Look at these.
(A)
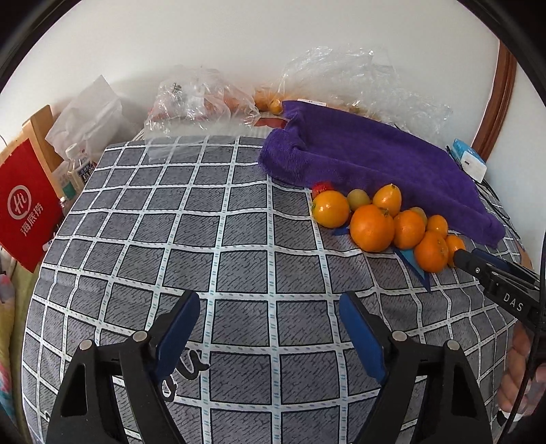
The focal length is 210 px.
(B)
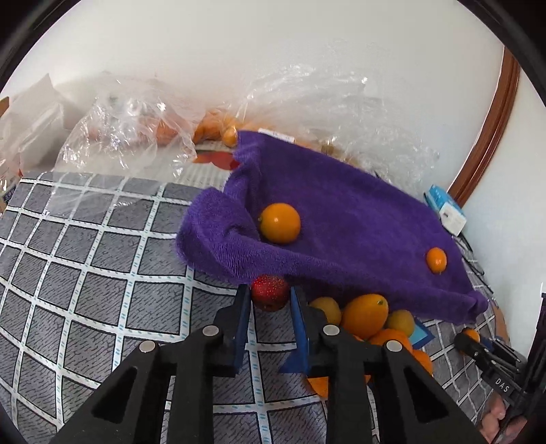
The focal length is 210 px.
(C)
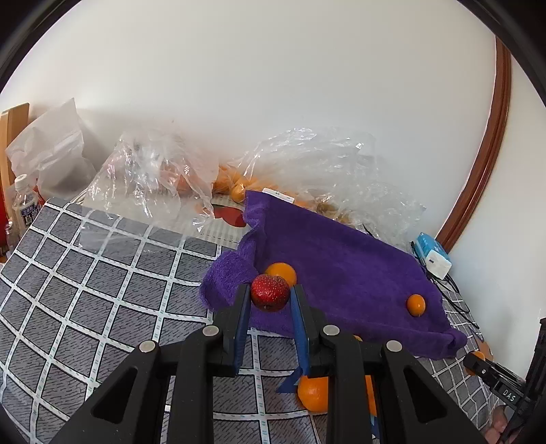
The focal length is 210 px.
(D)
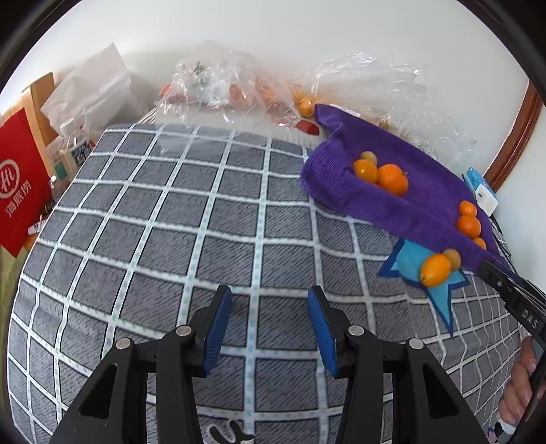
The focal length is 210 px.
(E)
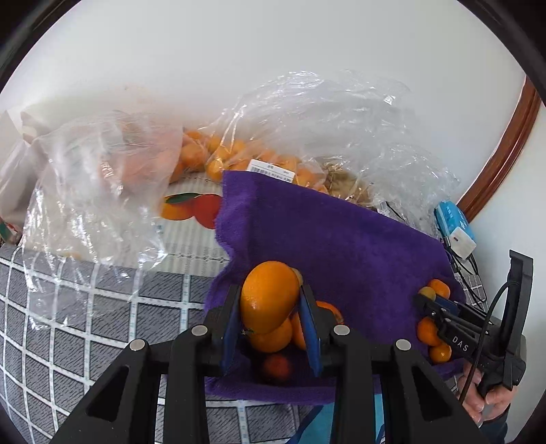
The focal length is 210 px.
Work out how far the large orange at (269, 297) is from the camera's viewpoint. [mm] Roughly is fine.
From the lens, the large orange at (269, 297) is about 99 millimetres away.
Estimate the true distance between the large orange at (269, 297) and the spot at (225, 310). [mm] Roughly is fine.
In the real scene, the large orange at (269, 297) and the spot at (225, 310) are separated by 23 millimetres, point to point.
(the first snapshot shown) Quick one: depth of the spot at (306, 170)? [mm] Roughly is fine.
The z-distance from the camera to the spot at (306, 170) is 204 millimetres.
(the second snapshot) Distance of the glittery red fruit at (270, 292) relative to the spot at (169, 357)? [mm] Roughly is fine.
The real-world distance between the spot at (169, 357) and the glittery red fruit at (270, 292) is approximately 63 millimetres.
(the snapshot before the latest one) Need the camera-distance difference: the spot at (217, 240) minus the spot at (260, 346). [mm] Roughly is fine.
The offset in depth of the spot at (217, 240) relative to the spot at (260, 346) is 36 millimetres.
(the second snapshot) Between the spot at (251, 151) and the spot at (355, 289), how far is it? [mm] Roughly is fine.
The spot at (355, 289) and the spot at (251, 151) sit about 173 millimetres from each other.
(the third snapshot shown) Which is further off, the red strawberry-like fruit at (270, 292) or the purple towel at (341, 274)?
Between the purple towel at (341, 274) and the red strawberry-like fruit at (270, 292), the one that lies farther from the camera is the purple towel.
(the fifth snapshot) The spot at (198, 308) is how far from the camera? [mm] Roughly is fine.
The spot at (198, 308) appears at a camera distance of 152 millimetres.
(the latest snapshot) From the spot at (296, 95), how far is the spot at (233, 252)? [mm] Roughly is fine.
In the real scene, the spot at (296, 95) and the spot at (233, 252) are separated by 211 millimetres, point to point.
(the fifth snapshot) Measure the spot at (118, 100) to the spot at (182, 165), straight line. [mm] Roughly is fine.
The spot at (118, 100) and the spot at (182, 165) are 182 millimetres apart.
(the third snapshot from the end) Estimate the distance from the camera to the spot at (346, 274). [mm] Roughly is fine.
Along the camera's viewing axis, the spot at (346, 274) is 287 millimetres out.
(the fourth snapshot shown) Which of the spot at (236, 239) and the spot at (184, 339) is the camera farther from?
Between the spot at (236, 239) and the spot at (184, 339), the one lying at greater depth is the spot at (236, 239).
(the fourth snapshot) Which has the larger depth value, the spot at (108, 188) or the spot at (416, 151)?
Comparing the spot at (416, 151) and the spot at (108, 188), the more distant object is the spot at (416, 151).
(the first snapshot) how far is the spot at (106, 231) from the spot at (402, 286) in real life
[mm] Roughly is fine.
The distance of the spot at (402, 286) from the spot at (106, 231) is about 279 millimetres.
